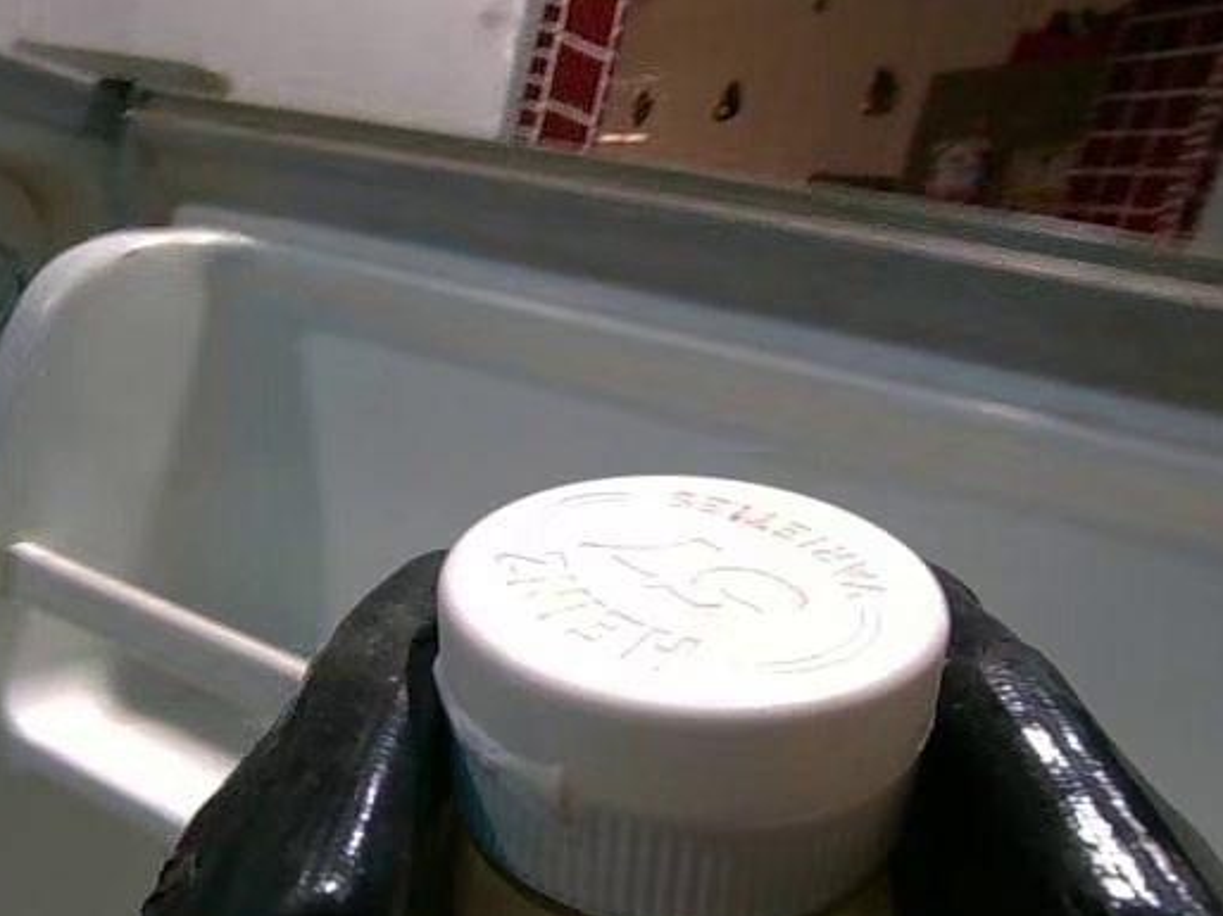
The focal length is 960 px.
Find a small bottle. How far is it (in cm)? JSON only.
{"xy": [691, 667], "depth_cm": 6.2}
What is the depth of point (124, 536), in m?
0.257
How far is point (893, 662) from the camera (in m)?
0.063
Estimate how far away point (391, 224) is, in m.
0.271
